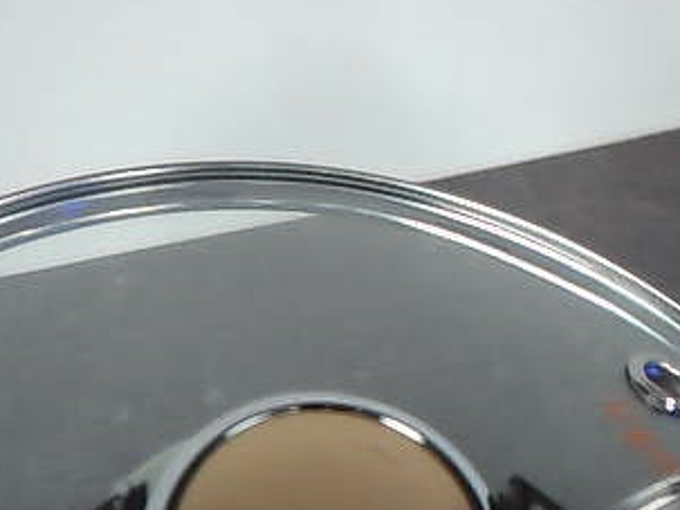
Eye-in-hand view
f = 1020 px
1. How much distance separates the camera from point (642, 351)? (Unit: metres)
0.19 m
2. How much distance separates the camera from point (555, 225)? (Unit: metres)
0.80 m
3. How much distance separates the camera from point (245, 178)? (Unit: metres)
0.21 m
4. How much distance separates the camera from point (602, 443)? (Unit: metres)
0.19 m
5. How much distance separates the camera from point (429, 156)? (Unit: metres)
0.86 m
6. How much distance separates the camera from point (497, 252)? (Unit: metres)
0.21 m
